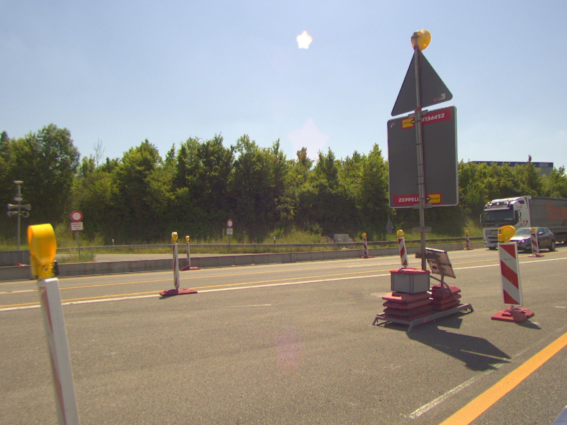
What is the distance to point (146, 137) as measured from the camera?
43.8 metres

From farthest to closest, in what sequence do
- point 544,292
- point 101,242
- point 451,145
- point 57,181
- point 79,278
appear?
point 57,181 > point 101,242 > point 79,278 > point 544,292 > point 451,145

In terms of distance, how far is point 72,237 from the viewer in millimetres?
36887

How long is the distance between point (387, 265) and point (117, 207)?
3173 cm

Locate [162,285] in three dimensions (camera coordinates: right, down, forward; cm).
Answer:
(-363, 209, 1136)

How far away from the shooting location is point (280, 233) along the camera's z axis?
128 feet

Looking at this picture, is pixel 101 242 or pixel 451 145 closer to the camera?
pixel 451 145

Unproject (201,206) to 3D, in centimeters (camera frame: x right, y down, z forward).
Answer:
(-898, -67, 4183)

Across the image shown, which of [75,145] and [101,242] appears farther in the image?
[75,145]

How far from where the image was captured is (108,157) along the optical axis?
160 feet

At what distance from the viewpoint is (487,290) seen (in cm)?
943

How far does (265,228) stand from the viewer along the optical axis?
4027cm

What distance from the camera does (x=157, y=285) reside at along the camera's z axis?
1132 cm

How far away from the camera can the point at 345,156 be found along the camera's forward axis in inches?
2036

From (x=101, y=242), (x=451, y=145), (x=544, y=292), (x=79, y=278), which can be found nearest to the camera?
(x=451, y=145)

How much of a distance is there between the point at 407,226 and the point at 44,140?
4140 cm

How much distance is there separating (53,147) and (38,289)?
3539cm

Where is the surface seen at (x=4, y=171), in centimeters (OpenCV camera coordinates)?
(-2832, -403, 3804)

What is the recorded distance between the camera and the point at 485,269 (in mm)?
14099

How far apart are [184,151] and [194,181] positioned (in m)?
4.47

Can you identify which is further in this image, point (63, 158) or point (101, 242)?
point (63, 158)

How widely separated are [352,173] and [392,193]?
140ft

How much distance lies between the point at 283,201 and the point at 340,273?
95.4ft
